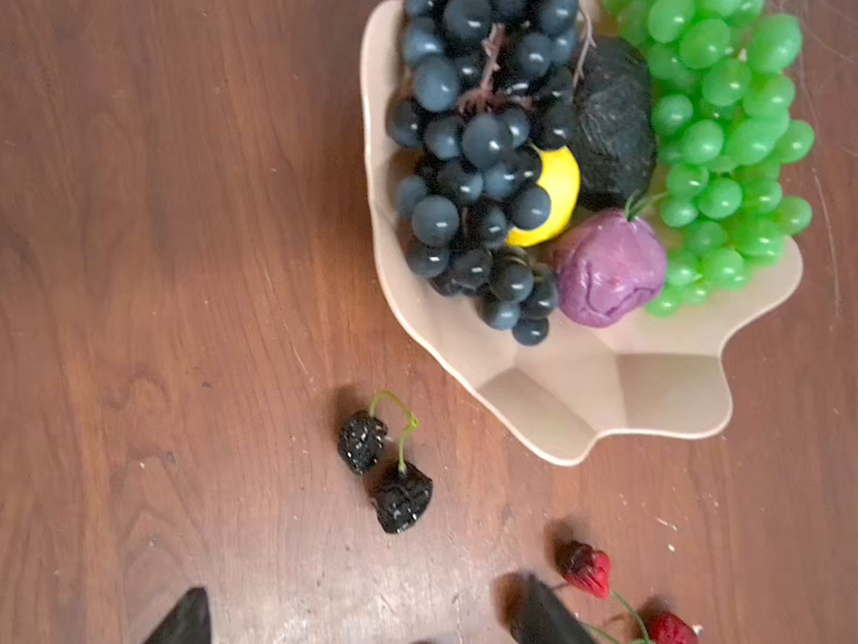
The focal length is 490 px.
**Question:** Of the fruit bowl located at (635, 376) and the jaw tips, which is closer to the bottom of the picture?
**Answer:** The jaw tips

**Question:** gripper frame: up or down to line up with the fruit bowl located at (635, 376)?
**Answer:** down

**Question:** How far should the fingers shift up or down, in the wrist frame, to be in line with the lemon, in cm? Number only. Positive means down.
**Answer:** -4.2

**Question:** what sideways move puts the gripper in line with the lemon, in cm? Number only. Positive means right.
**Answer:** +9.6

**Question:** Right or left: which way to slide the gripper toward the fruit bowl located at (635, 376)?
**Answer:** right

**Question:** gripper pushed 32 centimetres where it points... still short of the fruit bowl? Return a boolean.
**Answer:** False

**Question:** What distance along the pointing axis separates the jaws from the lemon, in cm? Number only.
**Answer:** 17.3

